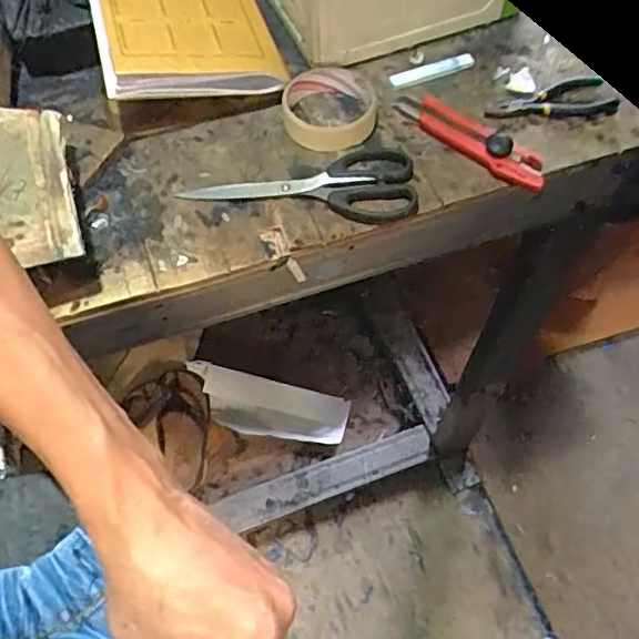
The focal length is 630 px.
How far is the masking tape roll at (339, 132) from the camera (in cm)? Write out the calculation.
Edges: (281, 109), (377, 109)
Physical size parallel to the image plane ≈ 8.3 cm
Size in pixels = 377 − 281 = 96 px
Depth = focal length × physical size ÷ size in pixels = 630 × 8.3 ÷ 96 = 54.5 cm
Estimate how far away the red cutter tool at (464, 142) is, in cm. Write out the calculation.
Edges: (402, 96), (543, 188)
Physical size parallel to the image plane ≈ 14.2 cm
Size in pixels = √((543 − 402)² + (188 − 96)²) = 168 px
Depth = focal length × physical size ÷ size in pixels = 630 × 14.2 ÷ 168 = 53.2 cm
